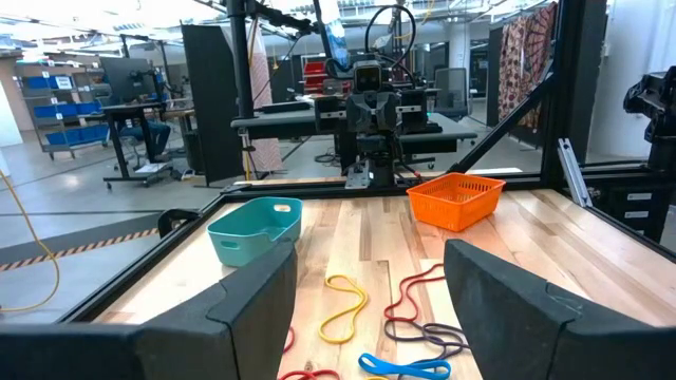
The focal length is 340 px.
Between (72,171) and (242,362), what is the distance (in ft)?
21.176

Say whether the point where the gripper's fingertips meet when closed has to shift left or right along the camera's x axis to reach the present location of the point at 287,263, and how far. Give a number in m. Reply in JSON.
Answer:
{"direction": "left", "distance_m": 0.024}

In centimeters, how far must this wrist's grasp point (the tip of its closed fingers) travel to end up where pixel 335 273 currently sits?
37.5

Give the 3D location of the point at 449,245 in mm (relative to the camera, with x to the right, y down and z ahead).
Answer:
(33, 16, 103)

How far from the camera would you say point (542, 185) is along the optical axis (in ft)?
2.408

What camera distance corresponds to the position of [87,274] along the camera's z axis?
90.71 inches

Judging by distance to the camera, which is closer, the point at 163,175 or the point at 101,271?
the point at 101,271

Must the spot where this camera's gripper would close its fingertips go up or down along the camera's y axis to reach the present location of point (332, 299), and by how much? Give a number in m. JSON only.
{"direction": "down", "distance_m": 0.110}

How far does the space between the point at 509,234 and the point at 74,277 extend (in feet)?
9.019

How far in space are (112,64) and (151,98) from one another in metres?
0.524

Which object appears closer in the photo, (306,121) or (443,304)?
(443,304)

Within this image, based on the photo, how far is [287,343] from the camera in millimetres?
352

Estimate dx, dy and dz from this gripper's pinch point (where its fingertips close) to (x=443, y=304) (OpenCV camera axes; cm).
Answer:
(10.7, 10.9, 28.3)

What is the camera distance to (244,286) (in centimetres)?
7.2

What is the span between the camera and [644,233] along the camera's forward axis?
0.729 meters

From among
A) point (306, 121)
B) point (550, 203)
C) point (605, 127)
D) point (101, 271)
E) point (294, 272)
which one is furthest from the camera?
point (605, 127)

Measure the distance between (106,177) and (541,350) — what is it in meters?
5.514

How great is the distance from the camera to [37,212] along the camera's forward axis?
3.631 m

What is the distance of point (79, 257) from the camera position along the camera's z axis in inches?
101.58

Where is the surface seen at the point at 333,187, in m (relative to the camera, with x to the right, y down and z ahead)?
(-0.018, -0.014, 0.799)

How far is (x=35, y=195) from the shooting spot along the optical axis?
415.8 cm

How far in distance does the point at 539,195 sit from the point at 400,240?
34.5 cm

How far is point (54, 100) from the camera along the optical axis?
14.850ft

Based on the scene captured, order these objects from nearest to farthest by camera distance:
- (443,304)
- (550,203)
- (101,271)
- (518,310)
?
1. (518,310)
2. (443,304)
3. (550,203)
4. (101,271)

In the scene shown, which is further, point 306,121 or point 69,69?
point 69,69

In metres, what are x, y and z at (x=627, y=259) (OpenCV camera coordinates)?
(0.382, 0.088, 0.451)

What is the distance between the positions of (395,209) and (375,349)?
37.6 centimetres
